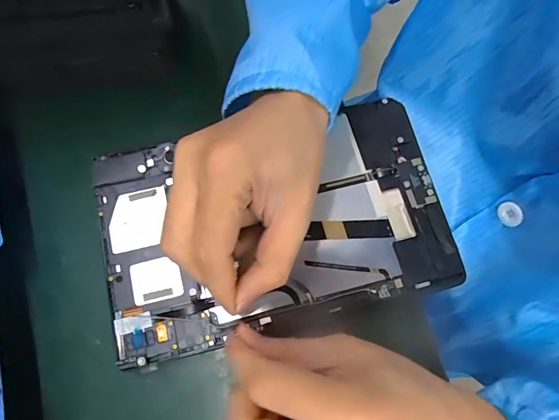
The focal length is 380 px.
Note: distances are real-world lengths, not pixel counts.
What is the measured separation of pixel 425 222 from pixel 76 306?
26.3 centimetres

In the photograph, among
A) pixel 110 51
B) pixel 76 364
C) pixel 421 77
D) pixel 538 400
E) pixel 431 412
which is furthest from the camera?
pixel 421 77

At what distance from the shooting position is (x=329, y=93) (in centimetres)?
23.9

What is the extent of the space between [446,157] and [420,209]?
0.09 m

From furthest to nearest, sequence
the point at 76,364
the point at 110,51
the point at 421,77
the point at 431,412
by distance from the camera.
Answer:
the point at 421,77 → the point at 110,51 → the point at 76,364 → the point at 431,412

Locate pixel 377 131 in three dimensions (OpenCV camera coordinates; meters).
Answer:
(0.078, -0.062, 0.305)

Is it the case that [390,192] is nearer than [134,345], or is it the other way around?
[134,345]

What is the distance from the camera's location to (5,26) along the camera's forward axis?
0.27 meters

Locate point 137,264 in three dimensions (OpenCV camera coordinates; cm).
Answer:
(-9.8, 3.7, 26.5)

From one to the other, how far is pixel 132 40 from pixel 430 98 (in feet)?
0.83

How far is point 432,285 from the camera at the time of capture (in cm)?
27.5

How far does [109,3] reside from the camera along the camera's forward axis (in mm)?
266

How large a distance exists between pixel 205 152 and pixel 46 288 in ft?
0.60

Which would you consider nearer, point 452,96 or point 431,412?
point 431,412

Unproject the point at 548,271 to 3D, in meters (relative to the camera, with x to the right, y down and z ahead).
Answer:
(0.199, 0.046, 0.284)

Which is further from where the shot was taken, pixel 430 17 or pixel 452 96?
pixel 452 96

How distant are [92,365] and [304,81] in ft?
0.79

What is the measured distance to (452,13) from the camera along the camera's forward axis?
28.0cm

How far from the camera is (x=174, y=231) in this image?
7.90 inches

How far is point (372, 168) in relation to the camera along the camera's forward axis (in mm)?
295

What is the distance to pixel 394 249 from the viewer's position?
0.28m

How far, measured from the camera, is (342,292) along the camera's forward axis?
10.60 inches

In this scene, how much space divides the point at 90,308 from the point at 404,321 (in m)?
0.25
